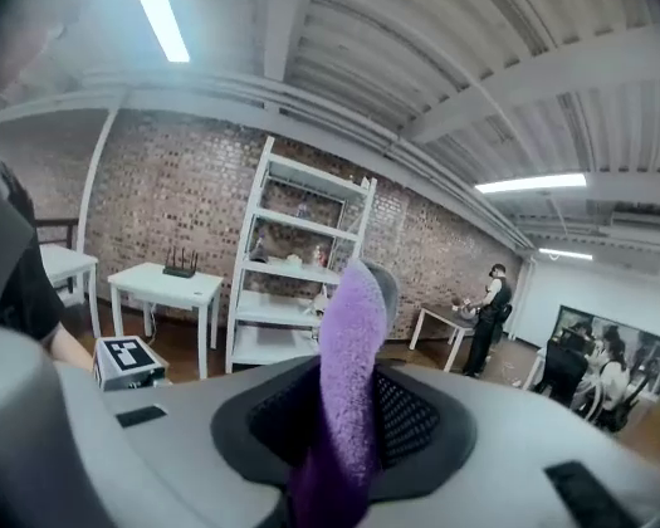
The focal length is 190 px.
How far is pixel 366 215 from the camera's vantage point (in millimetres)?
1644

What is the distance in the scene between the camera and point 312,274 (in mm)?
1599

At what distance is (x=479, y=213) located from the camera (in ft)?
8.850

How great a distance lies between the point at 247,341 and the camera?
176.0cm

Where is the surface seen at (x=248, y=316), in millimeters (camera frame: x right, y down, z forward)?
(-670, 424, 1469)

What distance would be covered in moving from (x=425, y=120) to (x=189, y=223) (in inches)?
107.00

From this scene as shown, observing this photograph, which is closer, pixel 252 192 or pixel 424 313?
pixel 252 192

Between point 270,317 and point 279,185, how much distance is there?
136.3 centimetres

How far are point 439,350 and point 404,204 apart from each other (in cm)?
240.1

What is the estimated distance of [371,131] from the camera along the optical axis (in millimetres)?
1750

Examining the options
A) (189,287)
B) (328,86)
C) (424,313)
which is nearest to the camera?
(189,287)

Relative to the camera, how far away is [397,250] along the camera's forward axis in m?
2.515

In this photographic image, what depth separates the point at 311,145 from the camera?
6.383 feet

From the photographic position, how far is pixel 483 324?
6.063ft

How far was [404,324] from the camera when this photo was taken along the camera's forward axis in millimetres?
2764

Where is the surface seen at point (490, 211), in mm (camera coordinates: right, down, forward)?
(2685, -880, 2480)

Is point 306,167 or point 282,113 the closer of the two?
point 306,167

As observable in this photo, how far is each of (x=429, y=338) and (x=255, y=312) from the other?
2912 mm

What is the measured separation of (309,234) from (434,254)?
1960mm

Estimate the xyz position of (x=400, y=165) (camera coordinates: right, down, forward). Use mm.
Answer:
(936, -1340, 2274)

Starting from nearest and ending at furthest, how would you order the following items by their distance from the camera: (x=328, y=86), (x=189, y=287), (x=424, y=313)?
(x=189, y=287)
(x=328, y=86)
(x=424, y=313)

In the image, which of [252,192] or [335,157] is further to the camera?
[335,157]

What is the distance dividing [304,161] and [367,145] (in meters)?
0.822
